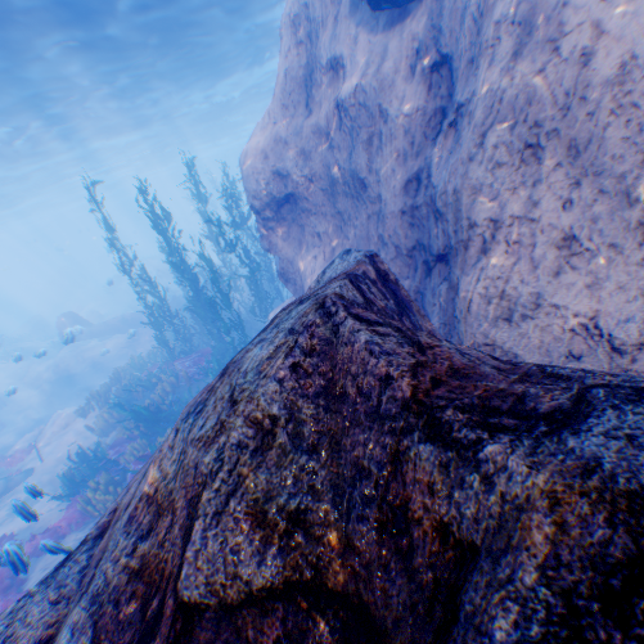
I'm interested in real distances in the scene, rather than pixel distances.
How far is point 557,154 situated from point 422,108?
9.64ft

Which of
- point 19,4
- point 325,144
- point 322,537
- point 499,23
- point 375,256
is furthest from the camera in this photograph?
point 19,4

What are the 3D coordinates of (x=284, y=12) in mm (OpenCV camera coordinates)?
(-839, -6905, 9593)

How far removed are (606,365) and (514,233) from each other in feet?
5.58

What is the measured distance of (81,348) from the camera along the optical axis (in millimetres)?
28011

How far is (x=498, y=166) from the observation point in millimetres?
4836

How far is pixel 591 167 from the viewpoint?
431cm

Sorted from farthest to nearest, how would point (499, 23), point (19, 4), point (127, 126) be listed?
point (127, 126)
point (19, 4)
point (499, 23)

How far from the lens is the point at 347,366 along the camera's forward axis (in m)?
2.27

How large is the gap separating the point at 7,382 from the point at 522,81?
33.4m

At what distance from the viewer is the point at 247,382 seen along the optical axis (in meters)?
2.40

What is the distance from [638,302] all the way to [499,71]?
3004mm

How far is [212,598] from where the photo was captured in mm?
1867

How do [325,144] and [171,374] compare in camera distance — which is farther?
[171,374]

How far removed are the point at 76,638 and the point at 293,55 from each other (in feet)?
34.9

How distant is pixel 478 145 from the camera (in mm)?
4995

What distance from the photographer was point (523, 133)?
468 cm

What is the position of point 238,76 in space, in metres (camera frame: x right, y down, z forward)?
(-5.28, -15.41, 26.80)

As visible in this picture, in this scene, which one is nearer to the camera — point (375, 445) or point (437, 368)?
point (375, 445)

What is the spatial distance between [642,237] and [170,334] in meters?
22.0

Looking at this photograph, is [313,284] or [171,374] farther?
[171,374]

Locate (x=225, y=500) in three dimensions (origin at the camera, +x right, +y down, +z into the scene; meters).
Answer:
(-0.48, 0.88, 1.98)

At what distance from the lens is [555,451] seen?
149 cm
